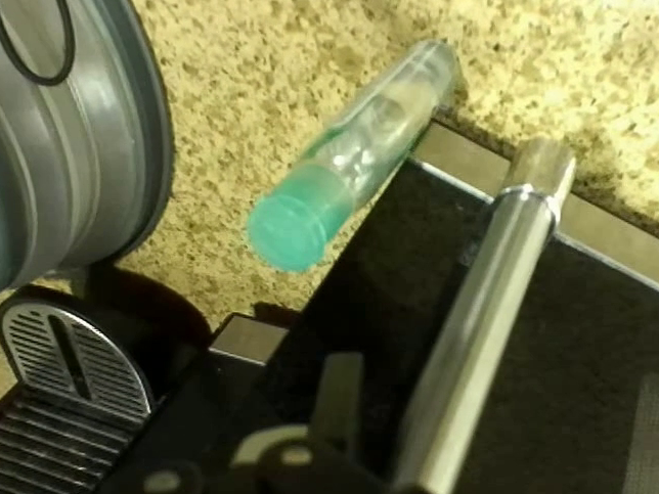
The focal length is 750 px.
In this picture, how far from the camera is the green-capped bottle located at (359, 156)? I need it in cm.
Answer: around 22.0 centimetres
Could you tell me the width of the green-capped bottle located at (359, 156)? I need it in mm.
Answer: around 24 millimetres
